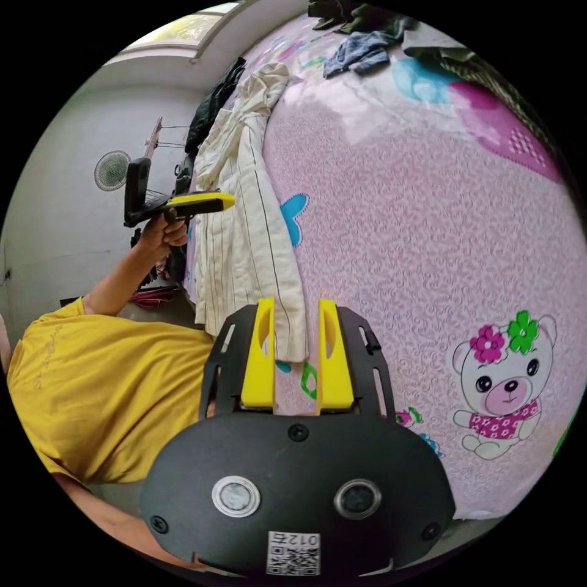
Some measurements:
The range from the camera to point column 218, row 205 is 20.5 cm.
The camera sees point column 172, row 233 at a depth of 22.1 cm.
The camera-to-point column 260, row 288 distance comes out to 21.5 cm.
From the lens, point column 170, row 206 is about 17.5 cm away.
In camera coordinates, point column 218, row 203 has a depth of 20.4 cm.
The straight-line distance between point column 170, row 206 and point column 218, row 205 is 6.8 cm.
